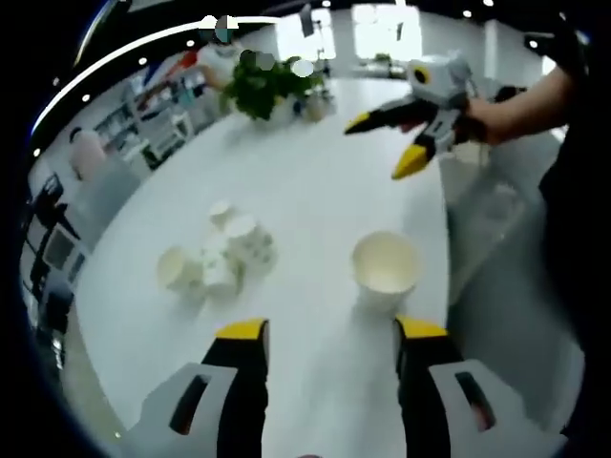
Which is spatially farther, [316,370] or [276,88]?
[276,88]

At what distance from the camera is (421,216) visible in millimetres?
343

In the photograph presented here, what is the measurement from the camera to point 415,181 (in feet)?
1.336

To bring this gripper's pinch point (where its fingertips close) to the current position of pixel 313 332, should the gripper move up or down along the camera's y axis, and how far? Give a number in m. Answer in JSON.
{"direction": "down", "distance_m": 0.076}

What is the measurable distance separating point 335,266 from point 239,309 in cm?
16.1

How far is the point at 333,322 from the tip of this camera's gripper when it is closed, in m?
0.140

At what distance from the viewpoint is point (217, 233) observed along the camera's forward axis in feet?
0.941

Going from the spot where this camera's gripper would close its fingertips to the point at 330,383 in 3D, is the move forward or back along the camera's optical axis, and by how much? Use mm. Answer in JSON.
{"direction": "forward", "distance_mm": 72}

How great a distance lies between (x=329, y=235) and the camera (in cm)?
34.1

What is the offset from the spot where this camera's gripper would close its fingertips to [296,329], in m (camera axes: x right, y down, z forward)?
(-0.037, 0.075, 0.122)

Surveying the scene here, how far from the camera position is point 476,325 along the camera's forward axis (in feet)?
0.643

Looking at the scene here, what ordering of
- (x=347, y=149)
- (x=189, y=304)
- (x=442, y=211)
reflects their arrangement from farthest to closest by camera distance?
(x=347, y=149)
(x=442, y=211)
(x=189, y=304)

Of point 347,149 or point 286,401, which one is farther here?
point 347,149

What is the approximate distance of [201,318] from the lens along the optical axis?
10.28 inches

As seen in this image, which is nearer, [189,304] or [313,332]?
[313,332]

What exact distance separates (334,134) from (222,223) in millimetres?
476

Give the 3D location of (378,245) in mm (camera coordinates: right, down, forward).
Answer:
(54, 12, 207)

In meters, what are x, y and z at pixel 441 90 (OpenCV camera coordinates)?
(0.137, -0.173, 0.169)

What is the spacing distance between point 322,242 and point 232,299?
17.2 centimetres

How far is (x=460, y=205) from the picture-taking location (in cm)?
32.1

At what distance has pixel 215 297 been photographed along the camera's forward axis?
28.3 cm

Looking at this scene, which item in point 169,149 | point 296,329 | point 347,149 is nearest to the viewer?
point 296,329

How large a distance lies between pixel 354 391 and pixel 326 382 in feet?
0.117

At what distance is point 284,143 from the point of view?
598 millimetres

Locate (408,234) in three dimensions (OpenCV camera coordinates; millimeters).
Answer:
(136, 0, 323)

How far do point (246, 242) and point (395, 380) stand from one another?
0.849ft

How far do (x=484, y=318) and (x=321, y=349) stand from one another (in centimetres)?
22.0
